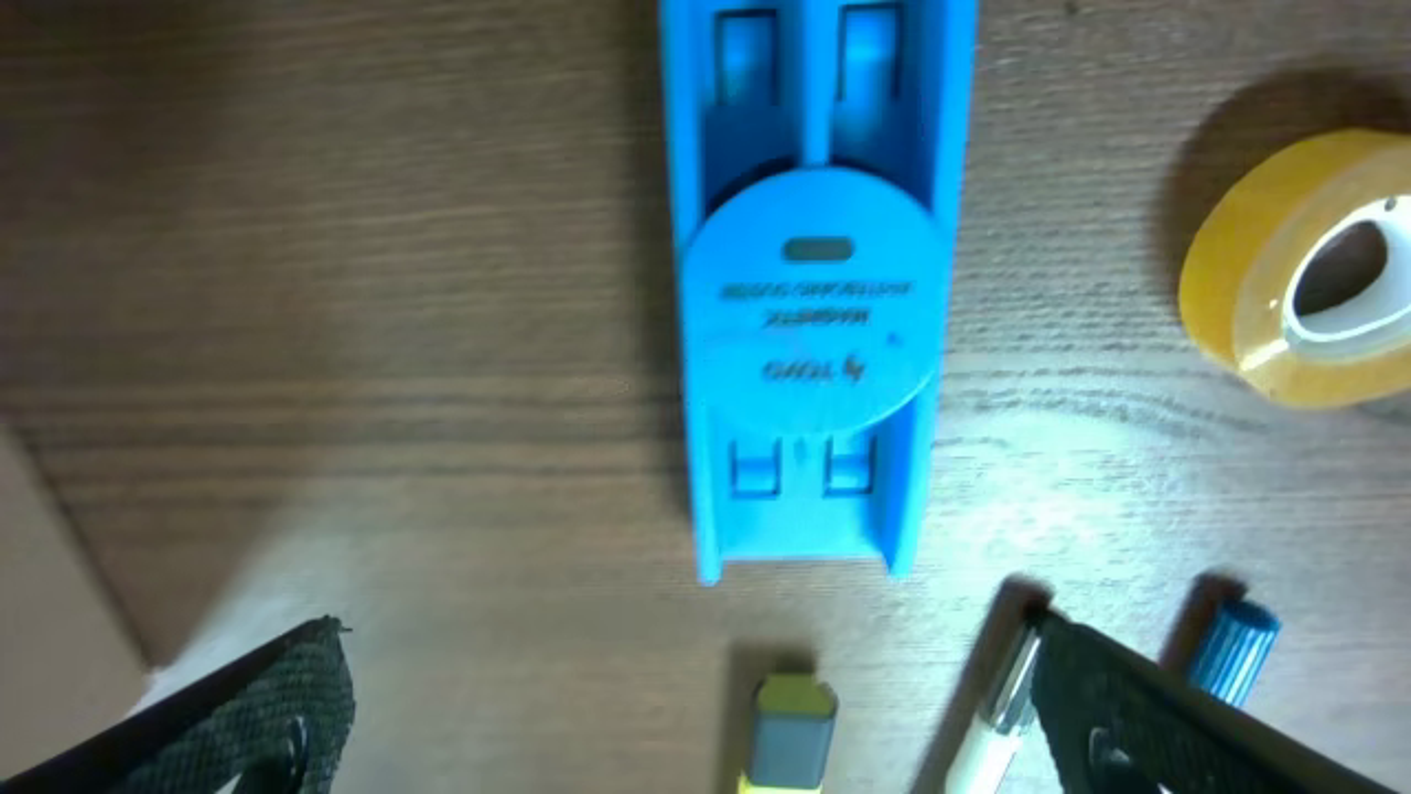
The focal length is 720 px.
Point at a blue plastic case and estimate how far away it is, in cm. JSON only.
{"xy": [816, 84], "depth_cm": 12.4}
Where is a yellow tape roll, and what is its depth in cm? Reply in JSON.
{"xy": [1326, 360], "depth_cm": 14.9}
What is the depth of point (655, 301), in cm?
16.5
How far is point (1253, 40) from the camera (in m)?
0.14
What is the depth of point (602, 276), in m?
0.16
